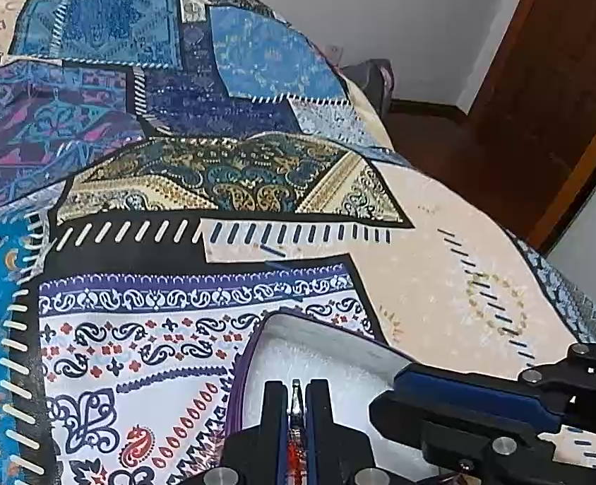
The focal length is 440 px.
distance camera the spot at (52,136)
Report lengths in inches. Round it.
15 inches
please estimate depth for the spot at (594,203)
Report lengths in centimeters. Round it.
100 centimeters
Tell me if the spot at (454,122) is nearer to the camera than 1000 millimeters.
no
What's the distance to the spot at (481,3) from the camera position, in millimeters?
1677 millimeters
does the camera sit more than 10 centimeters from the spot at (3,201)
yes
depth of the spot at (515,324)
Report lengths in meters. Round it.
0.27 meters
